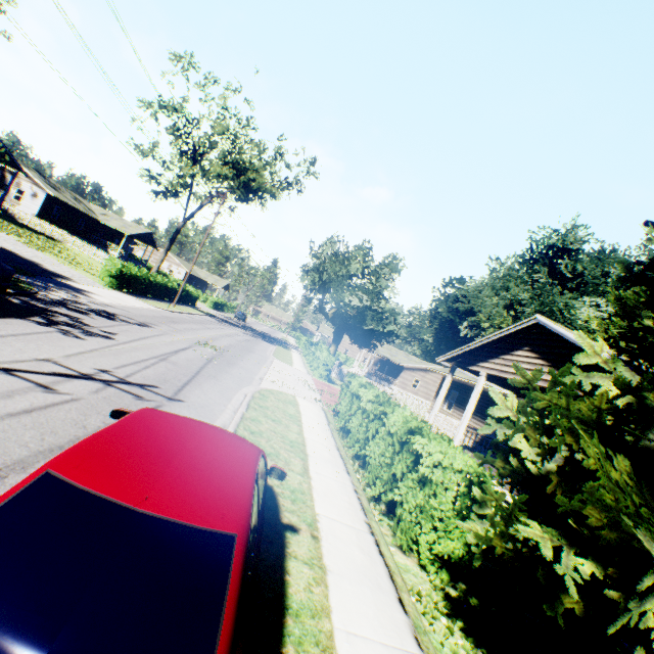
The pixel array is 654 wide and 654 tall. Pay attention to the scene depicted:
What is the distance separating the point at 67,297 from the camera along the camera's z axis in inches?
577

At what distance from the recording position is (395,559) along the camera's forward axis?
5.70m

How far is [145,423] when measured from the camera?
9.75 feet

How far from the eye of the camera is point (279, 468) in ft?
13.7

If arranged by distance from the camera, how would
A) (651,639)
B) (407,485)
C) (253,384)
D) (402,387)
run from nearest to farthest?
1. (651,639)
2. (407,485)
3. (253,384)
4. (402,387)

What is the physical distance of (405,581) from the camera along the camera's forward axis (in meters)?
5.19

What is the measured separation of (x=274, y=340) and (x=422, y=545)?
1688 inches

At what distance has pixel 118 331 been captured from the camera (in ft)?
41.8

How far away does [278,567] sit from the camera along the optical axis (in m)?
4.14

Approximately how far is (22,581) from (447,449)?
5963 mm

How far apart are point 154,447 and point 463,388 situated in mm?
23586

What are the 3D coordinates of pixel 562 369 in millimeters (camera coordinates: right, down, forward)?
(2435, 438, 3381)

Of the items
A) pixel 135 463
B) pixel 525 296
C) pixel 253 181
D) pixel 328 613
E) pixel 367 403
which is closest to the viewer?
pixel 135 463

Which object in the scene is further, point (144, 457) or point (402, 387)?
point (402, 387)

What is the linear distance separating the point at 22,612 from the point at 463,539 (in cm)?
598

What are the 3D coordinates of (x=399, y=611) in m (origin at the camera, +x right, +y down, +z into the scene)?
(0.95, 3.77, 4.33)

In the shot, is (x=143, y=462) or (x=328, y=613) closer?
(x=143, y=462)

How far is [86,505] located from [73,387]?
19.8 ft

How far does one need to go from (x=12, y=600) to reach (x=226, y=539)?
39.9 inches

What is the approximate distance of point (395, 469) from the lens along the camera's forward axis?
7.09m

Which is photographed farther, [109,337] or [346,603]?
[109,337]

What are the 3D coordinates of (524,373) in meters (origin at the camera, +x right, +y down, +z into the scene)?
(2.18, 0.51, 3.61)

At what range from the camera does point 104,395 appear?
691 cm
